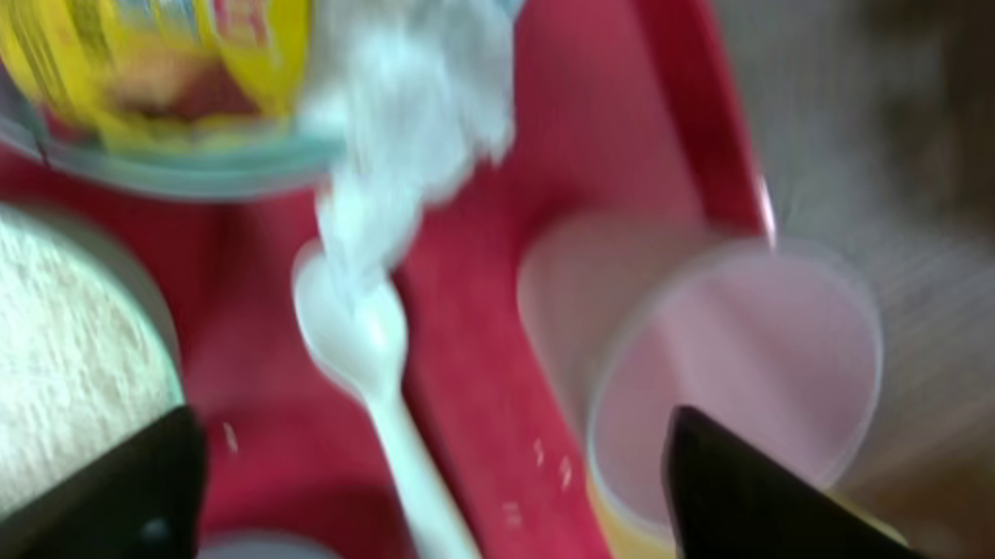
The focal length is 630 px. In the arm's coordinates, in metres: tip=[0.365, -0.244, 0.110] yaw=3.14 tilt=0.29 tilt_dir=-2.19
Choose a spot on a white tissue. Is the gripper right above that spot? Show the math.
White tissue: pixel (411, 53)
Where the gripper would land: (392, 287)
Gap right in the image: about 0.004 m
Gap up in the image: about 0.058 m
Image right, in the arm's axes = (cos(yaw), sin(yaw)) = (cos(3.14), sin(3.14)) = (-1.000, 0.002)
Image up, in the arm's axes = (-sin(yaw), cos(yaw)) = (-0.002, -1.000)
Move = gap right * image right + gap up * image up = 0.004 * (-1.000, 0.002) + 0.058 * (-0.002, -1.000) = (-0.004, -0.058) m
Target = tip + move = (0.365, -0.244) + (-0.004, -0.058) = (0.361, -0.302) m
Distance to move = sqrt((-0.004)^2 + (-0.058)^2) = 0.058 m
Lined up (within 0.02 m)? 0.058 >= 0.02, so no
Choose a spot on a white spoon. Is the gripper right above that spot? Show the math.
White spoon: pixel (355, 335)
Where the gripper would land: (392, 287)
Gap right in the image: about -0.009 m
Gap up in the image: about -0.028 m
Image right, in the arm's axes = (cos(yaw), sin(yaw)) = (cos(3.14), sin(3.14)) = (-1.000, 0.002)
Image up, in the arm's axes = (-sin(yaw), cos(yaw)) = (-0.002, -1.000)
Move = gap right * image right + gap up * image up = -0.009 * (-1.000, 0.002) + (-0.028) * (-0.002, -1.000) = (0.009, 0.028) m
Target = tip + move = (0.365, -0.244) + (0.009, 0.028) = (0.374, -0.216) m
Distance to move = sqrt(0.009^2 + 0.028^2) = 0.029 m
Lined up (within 0.02 m)? 0.029 >= 0.02, so no
